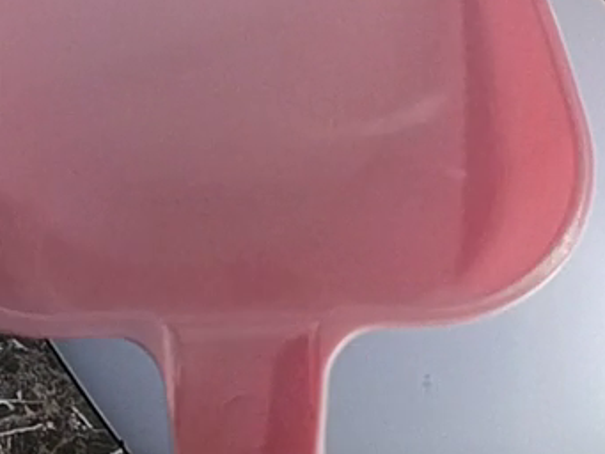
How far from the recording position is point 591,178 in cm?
10.8

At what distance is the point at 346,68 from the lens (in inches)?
5.66

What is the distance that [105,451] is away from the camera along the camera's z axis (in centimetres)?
77.6

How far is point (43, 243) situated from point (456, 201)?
0.315ft

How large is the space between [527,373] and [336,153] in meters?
0.742

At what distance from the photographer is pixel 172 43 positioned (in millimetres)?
140

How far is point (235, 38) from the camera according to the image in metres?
0.142

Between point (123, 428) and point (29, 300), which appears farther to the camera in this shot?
point (123, 428)

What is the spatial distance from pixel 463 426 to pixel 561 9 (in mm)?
596

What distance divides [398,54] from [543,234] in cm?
6.0

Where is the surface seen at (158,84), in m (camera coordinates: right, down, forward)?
(-0.034, -0.034, 0.139)

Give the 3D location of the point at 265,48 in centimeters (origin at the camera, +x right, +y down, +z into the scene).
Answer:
(-0.9, -4.3, 14.2)

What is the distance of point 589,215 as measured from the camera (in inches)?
30.42

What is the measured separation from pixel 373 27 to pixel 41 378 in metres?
0.768

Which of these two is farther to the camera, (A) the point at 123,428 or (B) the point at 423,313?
(A) the point at 123,428

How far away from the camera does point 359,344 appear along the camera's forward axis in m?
0.829

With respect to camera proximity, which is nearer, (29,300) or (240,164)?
(29,300)

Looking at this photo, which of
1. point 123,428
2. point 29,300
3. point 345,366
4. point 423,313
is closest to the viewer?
point 423,313

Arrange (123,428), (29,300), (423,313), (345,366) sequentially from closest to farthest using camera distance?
(423,313), (29,300), (345,366), (123,428)

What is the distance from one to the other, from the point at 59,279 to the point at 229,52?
0.067m

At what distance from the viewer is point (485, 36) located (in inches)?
5.60

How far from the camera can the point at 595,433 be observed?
0.760m

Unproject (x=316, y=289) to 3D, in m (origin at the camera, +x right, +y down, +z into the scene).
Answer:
(0.003, 0.014, 0.135)
